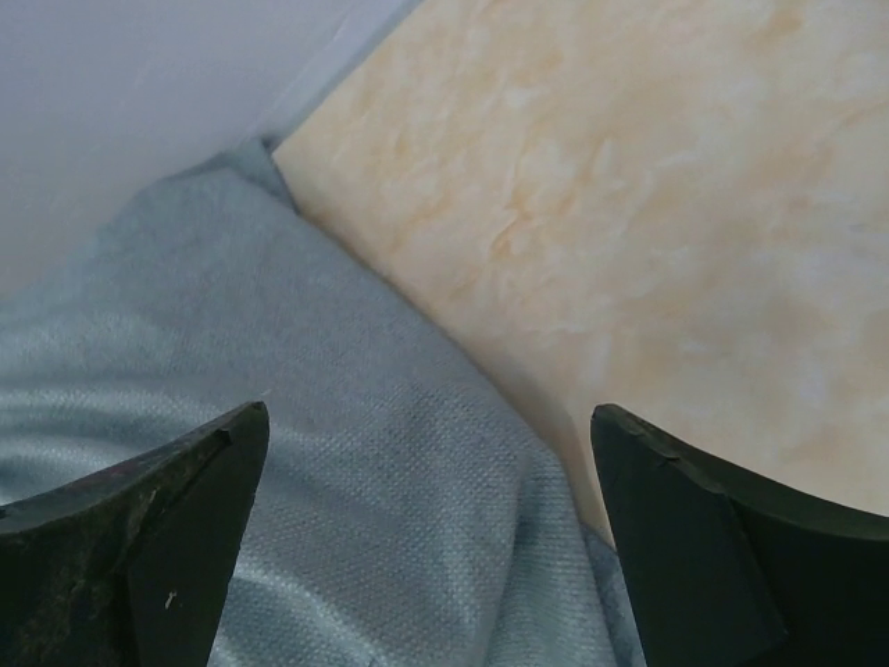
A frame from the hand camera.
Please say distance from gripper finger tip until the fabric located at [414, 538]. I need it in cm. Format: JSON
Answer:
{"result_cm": 8.7}
